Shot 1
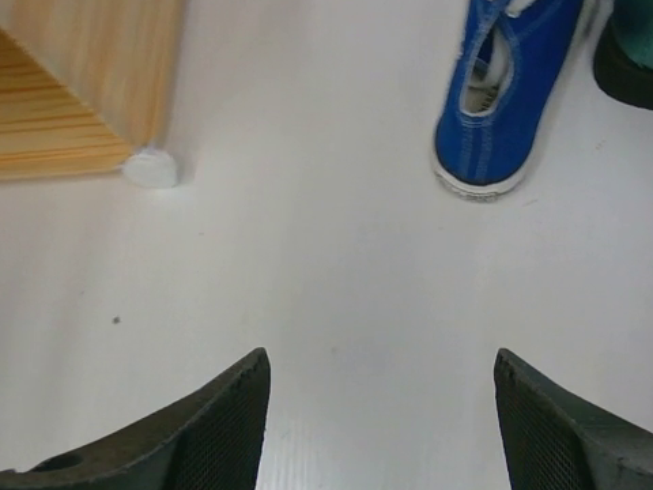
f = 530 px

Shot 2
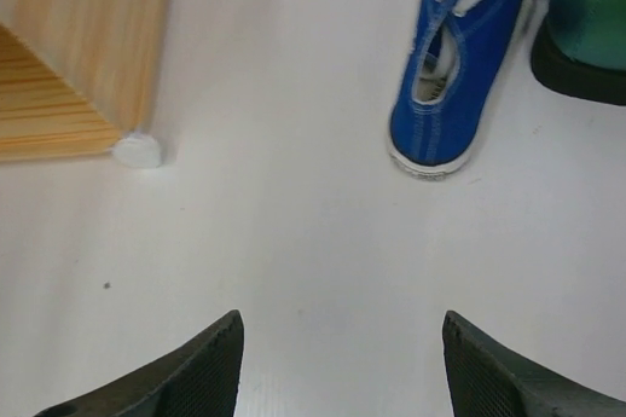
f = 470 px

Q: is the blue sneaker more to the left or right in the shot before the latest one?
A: right
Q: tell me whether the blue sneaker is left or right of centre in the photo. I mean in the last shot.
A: right
